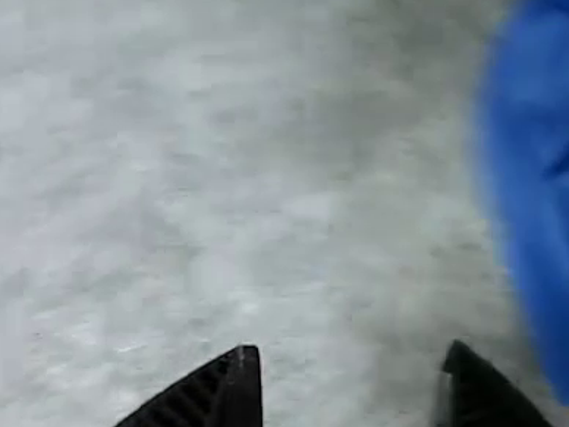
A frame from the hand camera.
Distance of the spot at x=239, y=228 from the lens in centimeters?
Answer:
16.7
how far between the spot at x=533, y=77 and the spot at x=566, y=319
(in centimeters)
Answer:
6.5
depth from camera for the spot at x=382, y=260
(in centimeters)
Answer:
16.9
